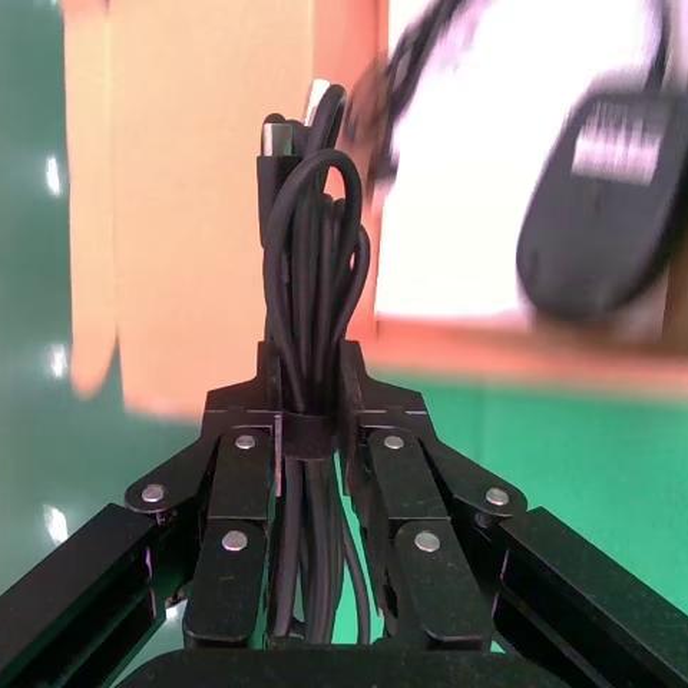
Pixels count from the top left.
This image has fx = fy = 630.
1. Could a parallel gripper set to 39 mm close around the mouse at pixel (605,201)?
no
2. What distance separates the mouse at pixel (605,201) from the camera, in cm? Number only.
24.5
